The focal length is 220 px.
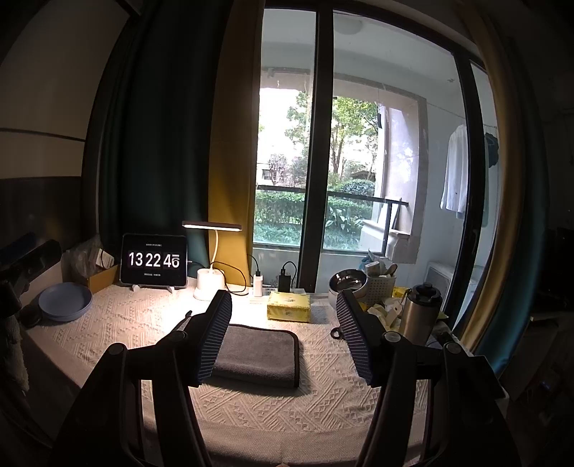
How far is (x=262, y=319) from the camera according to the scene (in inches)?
23.17

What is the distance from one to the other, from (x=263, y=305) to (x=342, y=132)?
6.962ft

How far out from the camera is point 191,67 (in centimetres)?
53.9

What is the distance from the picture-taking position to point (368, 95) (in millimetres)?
1923

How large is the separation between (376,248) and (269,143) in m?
1.934

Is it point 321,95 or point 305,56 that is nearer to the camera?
point 321,95

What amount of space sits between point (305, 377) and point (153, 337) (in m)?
0.361

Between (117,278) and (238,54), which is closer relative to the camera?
(238,54)

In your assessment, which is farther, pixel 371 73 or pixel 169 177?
pixel 371 73

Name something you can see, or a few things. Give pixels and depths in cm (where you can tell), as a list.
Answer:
- tablet clock (153, 260): 66.5 cm
- yellow tissue box (289, 305): 57.9 cm
- steel flask (420, 314): 37.6 cm
- lit white desk lamp (210, 283): 68.5 cm
- steel bowl (346, 282): 66.1 cm
- blue plate (65, 301)

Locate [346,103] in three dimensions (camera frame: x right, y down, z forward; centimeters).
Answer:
(68.5, -143.9, 206.4)

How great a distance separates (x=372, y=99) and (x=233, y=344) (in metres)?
2.511

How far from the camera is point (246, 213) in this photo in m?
0.661

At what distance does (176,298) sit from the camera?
62.0 cm

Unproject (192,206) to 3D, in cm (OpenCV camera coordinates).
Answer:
(-30.1, -9.4, 67.8)

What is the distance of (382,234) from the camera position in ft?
7.834

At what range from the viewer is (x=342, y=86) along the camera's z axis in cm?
190.4

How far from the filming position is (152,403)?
240 mm
